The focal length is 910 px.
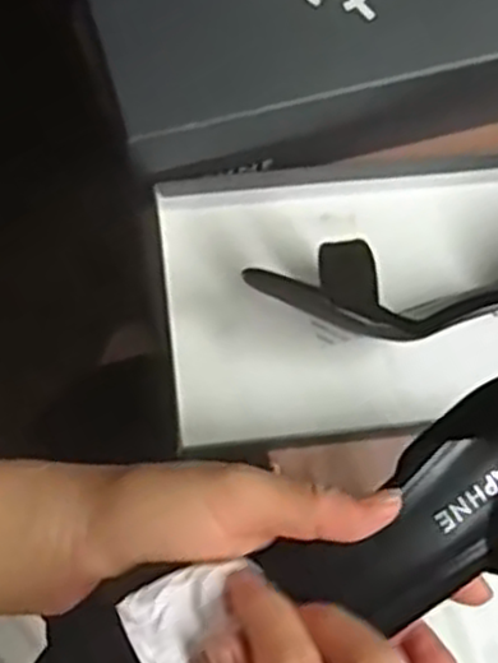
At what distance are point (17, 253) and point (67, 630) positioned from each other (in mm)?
1058

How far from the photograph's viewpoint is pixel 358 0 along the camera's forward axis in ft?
1.697

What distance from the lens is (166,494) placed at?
0.318 m

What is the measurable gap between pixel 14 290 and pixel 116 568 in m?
1.025

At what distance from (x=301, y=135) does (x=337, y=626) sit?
1.047 feet

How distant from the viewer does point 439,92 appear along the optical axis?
1.786ft

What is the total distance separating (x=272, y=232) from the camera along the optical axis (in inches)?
22.50

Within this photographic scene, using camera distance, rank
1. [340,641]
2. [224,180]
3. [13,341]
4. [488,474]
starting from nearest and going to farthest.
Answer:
[340,641] → [488,474] → [224,180] → [13,341]

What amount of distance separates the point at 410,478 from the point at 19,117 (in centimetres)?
110.1

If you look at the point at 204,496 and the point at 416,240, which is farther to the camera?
the point at 416,240

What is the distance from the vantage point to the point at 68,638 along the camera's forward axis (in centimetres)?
29.9

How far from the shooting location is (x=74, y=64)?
1269mm

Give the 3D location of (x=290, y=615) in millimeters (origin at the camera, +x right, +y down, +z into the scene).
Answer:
(13, 90, 292)

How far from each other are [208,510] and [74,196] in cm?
104.4

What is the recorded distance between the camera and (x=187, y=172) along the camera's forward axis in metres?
0.532

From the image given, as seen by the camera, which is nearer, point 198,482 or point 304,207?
point 198,482

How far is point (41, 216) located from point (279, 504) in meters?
1.061

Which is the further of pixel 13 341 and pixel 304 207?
pixel 13 341

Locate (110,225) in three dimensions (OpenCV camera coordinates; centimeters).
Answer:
(-19.8, -15.3, 128.7)

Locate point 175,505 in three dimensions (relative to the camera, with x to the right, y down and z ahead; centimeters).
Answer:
(-2.6, 6.0, 31.7)

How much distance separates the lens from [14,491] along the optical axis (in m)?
0.336

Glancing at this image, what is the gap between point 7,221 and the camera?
130.7 cm

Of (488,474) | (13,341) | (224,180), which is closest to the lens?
(488,474)
